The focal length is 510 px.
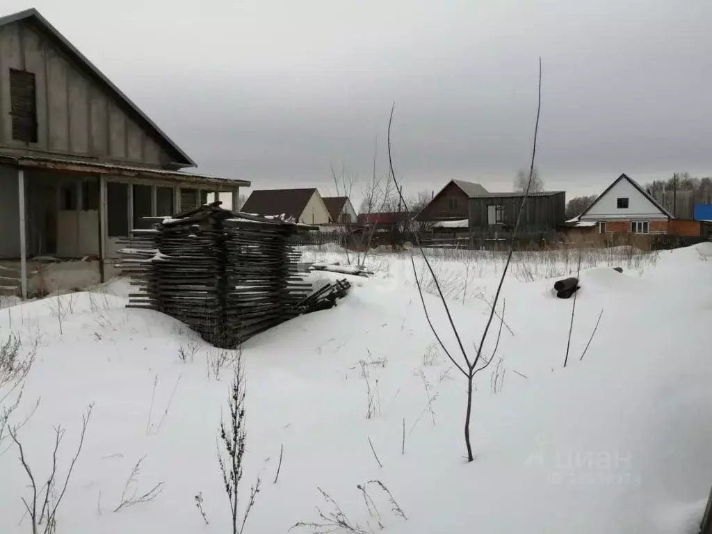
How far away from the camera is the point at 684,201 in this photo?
147 feet

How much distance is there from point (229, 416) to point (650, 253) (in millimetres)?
19061

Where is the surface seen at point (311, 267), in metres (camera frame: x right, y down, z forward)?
(-0.96, 0.01, 11.05)

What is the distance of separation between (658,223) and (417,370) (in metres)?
38.0

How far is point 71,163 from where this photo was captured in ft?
36.1

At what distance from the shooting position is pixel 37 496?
3.18 m

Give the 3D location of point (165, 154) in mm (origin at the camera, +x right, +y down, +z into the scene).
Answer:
(-5931, -3511, 15992)

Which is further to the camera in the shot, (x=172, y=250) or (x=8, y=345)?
(x=172, y=250)

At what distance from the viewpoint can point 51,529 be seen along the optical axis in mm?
2896

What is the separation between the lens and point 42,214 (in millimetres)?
13664

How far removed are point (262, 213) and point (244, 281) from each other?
4046 cm

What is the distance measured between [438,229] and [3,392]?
3589cm

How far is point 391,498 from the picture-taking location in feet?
10.3

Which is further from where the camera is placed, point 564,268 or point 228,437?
point 564,268

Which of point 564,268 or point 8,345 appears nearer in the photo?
point 8,345

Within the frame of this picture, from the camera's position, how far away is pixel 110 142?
14.4 m

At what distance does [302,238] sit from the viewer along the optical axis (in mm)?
25797

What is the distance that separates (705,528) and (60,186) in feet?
49.6

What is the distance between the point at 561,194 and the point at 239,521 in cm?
3691

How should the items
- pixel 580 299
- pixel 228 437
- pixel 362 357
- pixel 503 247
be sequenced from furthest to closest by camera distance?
pixel 503 247, pixel 580 299, pixel 362 357, pixel 228 437

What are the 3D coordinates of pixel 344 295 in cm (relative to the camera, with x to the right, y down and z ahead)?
(-20, 51, 916)

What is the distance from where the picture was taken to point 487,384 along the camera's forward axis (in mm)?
5406

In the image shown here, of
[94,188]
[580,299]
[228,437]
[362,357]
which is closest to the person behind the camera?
[228,437]
